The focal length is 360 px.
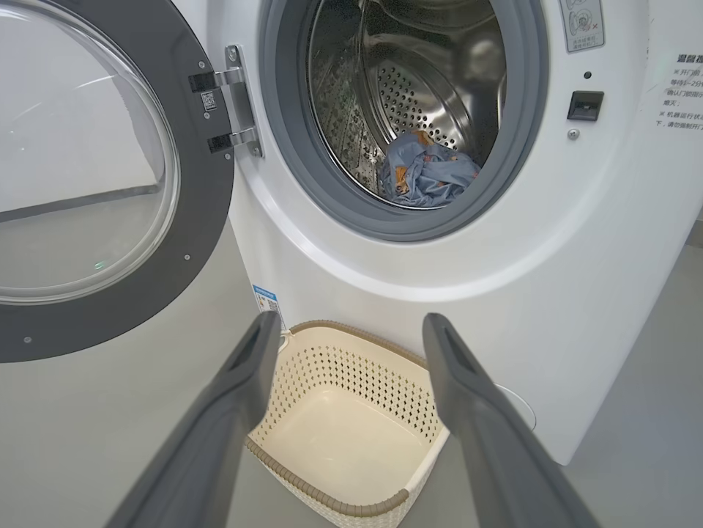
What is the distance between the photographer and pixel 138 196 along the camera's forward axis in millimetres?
404

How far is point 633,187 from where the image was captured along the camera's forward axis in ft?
0.875

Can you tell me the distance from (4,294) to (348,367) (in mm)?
446

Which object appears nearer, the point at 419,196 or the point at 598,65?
the point at 598,65

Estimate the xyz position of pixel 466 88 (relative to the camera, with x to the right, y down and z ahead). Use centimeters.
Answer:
(19.4, -29.8, 60.9)

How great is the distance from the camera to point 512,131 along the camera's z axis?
12.13 inches

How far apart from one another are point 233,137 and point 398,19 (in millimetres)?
351

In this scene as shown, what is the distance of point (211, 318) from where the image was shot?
804 millimetres

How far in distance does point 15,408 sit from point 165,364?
0.927ft

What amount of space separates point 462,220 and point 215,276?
0.745 m

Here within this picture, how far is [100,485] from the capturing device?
0.498 m

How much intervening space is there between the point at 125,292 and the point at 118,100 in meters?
0.220

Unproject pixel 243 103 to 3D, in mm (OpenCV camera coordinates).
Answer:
(-140, -207, 455)

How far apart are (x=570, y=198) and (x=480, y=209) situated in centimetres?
8.0

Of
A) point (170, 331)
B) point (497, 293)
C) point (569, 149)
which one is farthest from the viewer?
point (170, 331)

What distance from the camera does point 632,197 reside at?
270 millimetres

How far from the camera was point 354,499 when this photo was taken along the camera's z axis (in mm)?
464

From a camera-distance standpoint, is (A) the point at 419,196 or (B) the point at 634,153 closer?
(B) the point at 634,153

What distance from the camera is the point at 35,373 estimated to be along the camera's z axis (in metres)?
0.694

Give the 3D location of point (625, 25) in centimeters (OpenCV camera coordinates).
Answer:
(18.2, -15.9, 23.3)

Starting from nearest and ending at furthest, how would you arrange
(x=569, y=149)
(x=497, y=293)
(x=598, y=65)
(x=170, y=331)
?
1. (x=598, y=65)
2. (x=569, y=149)
3. (x=497, y=293)
4. (x=170, y=331)

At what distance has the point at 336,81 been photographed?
630 millimetres

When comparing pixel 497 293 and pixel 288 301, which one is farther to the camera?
pixel 288 301
